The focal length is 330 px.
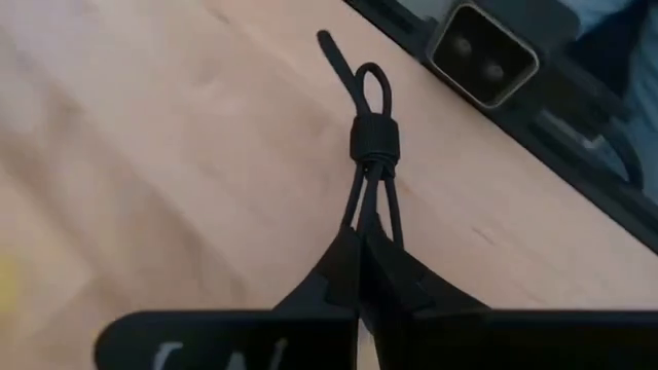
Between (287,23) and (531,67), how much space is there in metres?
0.13

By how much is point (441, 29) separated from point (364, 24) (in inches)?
1.97

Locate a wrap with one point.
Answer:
[372, 138]

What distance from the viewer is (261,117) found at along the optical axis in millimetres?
176

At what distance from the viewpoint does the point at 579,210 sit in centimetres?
16.4

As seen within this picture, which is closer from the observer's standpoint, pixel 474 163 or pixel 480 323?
pixel 480 323

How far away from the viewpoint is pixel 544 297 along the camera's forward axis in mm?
157

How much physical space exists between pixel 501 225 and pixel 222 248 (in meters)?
0.14

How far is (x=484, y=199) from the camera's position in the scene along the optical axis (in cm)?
16.6

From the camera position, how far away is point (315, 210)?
167 mm

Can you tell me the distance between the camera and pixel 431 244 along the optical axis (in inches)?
6.42

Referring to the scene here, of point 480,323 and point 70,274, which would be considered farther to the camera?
point 70,274

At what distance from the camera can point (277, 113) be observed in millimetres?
176

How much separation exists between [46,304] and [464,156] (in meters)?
0.22

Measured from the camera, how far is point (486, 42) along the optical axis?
141 mm

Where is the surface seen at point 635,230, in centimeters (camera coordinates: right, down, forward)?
(14.8, 2.1, 16.0)

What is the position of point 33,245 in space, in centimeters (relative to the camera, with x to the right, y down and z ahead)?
(-15.1, 2.9, 16.6)

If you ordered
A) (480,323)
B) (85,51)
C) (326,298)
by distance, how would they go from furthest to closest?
(85,51) > (326,298) > (480,323)
